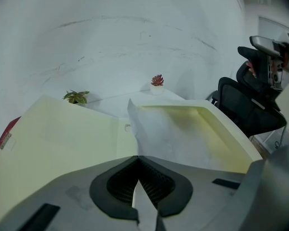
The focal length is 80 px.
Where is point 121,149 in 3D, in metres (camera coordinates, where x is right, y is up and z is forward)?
(-0.048, -0.074, 0.169)

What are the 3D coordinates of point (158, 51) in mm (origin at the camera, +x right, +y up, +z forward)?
(67, 289, 324)

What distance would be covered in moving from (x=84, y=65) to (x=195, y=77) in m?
0.68

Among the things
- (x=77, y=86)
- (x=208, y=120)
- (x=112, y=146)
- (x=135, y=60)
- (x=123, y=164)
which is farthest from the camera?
(x=135, y=60)

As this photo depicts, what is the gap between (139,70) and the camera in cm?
34.0

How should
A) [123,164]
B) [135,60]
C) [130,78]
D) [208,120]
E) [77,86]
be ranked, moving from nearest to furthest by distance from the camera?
[123,164] < [208,120] < [77,86] < [135,60] < [130,78]

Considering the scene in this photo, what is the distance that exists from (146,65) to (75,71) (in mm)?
289

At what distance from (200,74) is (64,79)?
2.697 ft

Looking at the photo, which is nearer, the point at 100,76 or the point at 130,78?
the point at 100,76

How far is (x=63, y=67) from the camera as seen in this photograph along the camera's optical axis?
18.7cm

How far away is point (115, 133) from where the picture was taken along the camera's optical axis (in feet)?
0.65

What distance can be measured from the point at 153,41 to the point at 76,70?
1.067 ft

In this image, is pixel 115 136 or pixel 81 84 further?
pixel 81 84

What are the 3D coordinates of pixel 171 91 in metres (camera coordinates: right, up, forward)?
(0.173, 0.153, 0.516)

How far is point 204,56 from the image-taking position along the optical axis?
0.48 meters

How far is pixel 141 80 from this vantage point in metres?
0.38

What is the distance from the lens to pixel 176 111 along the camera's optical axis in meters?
0.21

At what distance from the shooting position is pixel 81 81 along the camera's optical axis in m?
0.25

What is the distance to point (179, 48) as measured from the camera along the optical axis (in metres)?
0.36

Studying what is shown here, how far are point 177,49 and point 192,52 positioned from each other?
0.462 feet

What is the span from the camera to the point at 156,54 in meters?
0.33

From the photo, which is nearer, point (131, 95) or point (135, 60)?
point (135, 60)

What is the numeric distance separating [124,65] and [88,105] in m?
0.22
